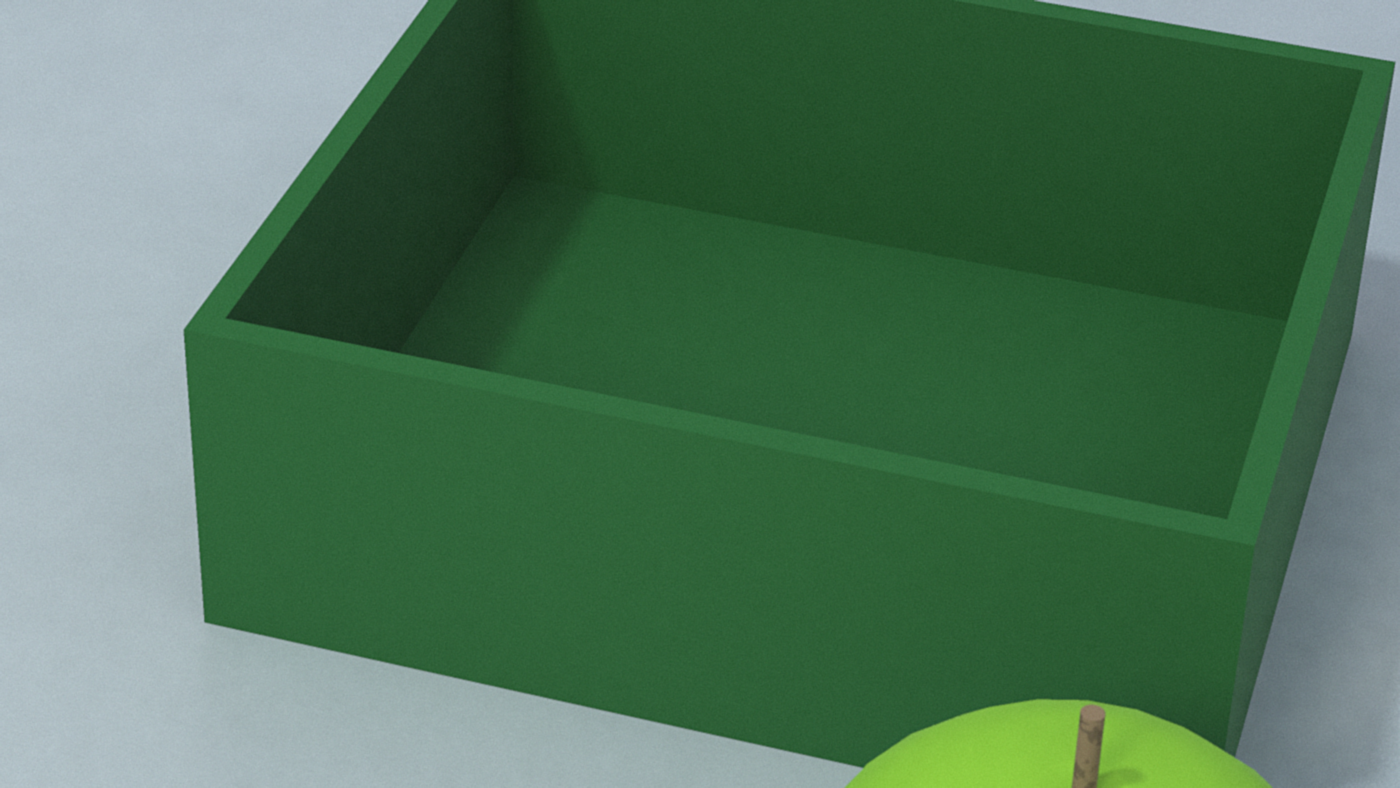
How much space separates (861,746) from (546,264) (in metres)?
0.115

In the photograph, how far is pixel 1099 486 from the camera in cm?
49.3

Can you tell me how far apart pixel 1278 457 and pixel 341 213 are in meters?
0.131

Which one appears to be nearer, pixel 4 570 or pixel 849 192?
pixel 4 570

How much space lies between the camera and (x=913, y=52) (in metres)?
0.519

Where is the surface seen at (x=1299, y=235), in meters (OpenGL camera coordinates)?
(0.086, 0.023, -0.518)

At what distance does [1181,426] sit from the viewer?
0.505 metres

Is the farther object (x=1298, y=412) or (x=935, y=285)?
(x=935, y=285)

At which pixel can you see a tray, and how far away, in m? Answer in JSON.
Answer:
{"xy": [810, 290], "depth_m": 0.530}

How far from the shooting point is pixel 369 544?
1.487 feet

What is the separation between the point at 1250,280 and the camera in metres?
0.524

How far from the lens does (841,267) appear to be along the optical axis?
535mm

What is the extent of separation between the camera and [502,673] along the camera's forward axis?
459 millimetres

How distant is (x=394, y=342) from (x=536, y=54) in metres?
0.055

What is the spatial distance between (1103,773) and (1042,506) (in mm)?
60

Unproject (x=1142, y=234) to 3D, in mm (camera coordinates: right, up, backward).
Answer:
(64, 23, -525)

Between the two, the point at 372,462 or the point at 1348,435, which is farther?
the point at 1348,435

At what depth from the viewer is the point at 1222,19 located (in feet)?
1.979
